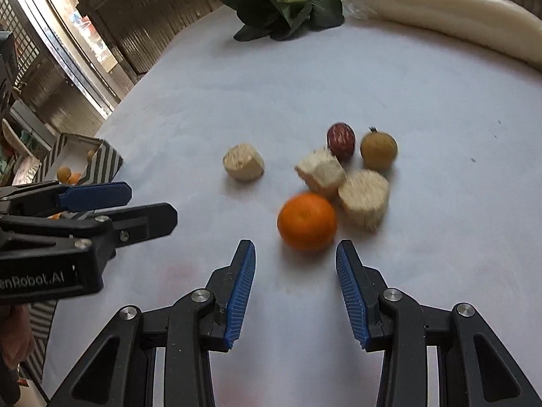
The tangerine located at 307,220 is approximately 3.2 centimeters in width.
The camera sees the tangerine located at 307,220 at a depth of 12.4 centimeters.
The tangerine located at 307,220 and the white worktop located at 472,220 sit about 10.1 centimeters from each other.
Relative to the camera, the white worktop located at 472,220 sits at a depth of 12.1 centimeters.
